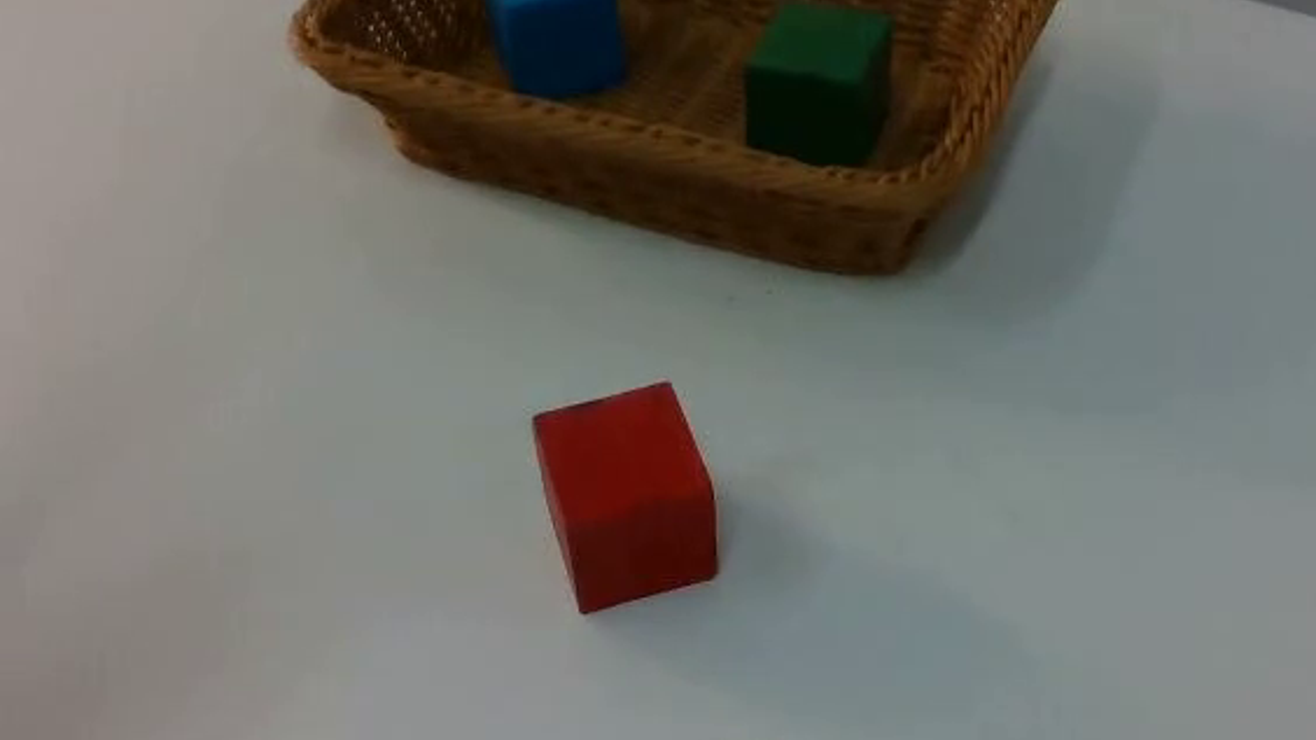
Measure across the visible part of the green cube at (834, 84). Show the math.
True size ≈ 6.0 cm
Edges: (745, 80), (887, 87)
Apparent size = √((887 − 745)² + (87 − 80)²) = 142 px
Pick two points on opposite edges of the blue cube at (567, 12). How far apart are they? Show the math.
True size ≈ 5.4 cm
Edges: (493, 28), (616, 3)
Apparent size = √((616 − 493)² + (28 − 3)²) = 126 px
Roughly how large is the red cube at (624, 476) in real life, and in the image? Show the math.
True size ≈ 6.6 cm
Edges: (604, 401), (657, 592)
Apparent size = √((657 − 604)² + (592 − 401)²) = 198 px
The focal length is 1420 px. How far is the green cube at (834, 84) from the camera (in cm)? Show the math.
Distance = focal length × true size / apparent size = 1420 × 6.0 / 142 = 60.0 cm
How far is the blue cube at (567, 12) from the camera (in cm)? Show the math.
Distance = focal length × true size / apparent size = 1420 × 5.4 / 126 = 60.9 cm
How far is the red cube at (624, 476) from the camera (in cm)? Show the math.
Distance = focal length × true size / apparent size = 1420 × 6.6 / 198 = 47.3 cm
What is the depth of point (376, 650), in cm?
46.3
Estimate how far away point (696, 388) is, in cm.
53.9
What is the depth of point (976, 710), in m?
0.444
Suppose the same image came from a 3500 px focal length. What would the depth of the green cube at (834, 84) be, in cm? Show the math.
Distance = focal length × true size / apparent size = 3500 × 6.0 / 142 = 147.9 cm
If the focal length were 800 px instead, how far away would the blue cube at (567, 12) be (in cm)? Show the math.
Distance = focal length × true size / apparent size = 800 × 5.4 / 126 = 34.3 cm
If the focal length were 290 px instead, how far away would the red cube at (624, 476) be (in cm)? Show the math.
Distance = focal length × true size / apparent size = 290 × 6.6 / 198 = 9.7 cm
